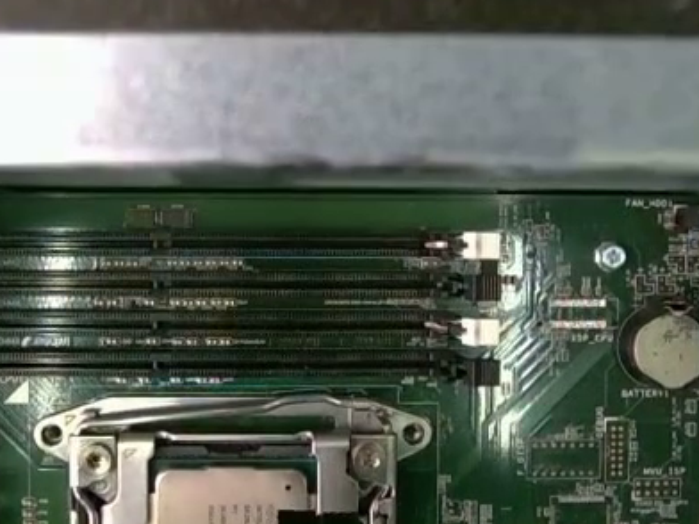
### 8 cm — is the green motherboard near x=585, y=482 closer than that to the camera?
No

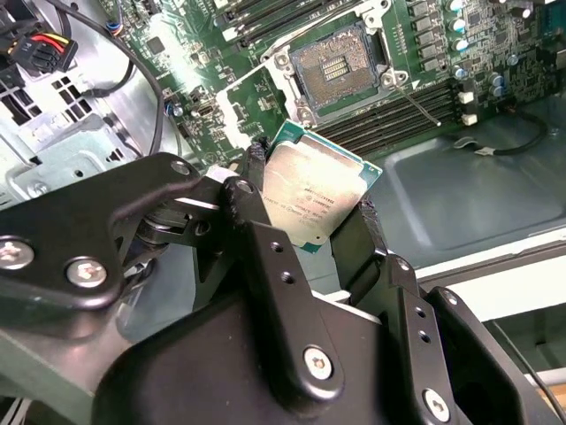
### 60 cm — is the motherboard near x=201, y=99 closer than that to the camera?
Yes

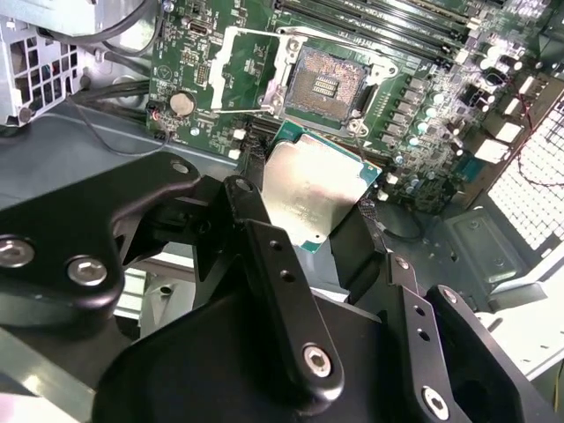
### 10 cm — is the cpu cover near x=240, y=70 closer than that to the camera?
No

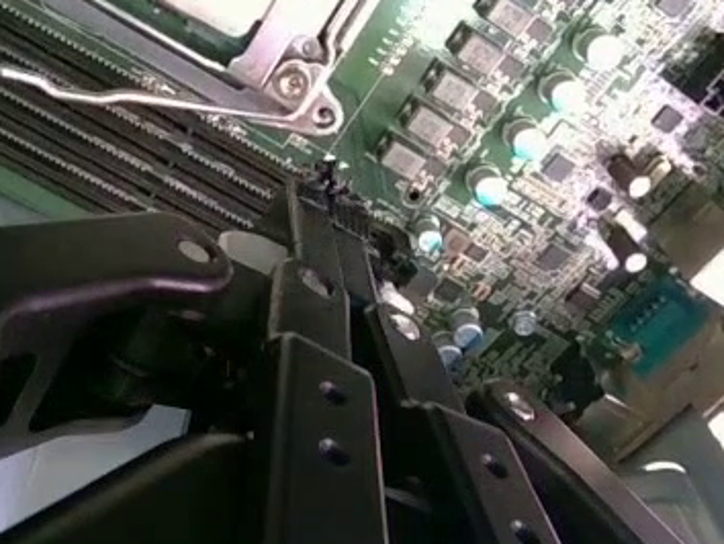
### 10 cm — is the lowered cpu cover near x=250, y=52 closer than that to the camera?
No

